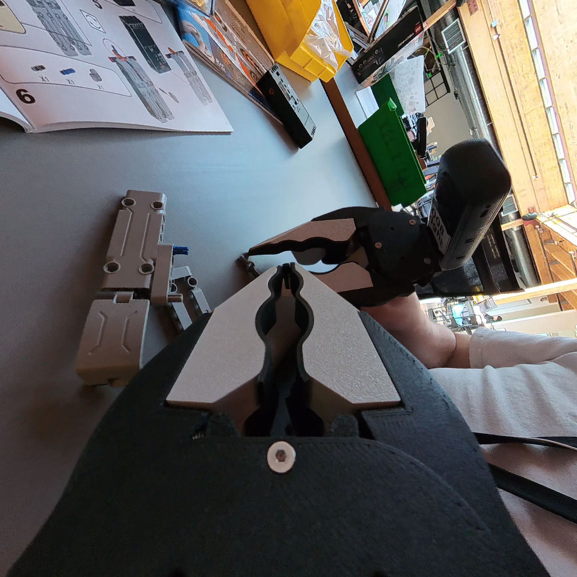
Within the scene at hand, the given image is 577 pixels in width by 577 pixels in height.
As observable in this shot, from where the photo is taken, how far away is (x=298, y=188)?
353 millimetres

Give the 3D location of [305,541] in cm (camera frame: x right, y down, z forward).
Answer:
(0.3, 4.2, 4.0)

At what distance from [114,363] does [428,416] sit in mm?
120

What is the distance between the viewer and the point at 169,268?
0.445ft

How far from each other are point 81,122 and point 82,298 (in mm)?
105

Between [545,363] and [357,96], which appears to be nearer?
[545,363]

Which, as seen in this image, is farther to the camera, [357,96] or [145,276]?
[357,96]

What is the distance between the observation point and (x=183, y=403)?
0.064 m

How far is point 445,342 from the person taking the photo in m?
0.348

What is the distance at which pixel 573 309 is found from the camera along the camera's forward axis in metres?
4.866

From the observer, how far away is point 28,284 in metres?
0.111

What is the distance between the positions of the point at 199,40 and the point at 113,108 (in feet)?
0.592

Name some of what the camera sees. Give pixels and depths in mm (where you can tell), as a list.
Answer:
- small dark peg (285, 274)
- grey assembly (130, 281): 126 mm

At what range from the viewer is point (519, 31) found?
444.6 centimetres

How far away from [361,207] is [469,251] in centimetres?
9.8

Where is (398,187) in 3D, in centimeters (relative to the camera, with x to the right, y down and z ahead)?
(34.1, -31.3, 75.3)

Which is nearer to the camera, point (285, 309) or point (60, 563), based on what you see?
point (60, 563)

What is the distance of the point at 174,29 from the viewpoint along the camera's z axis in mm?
240
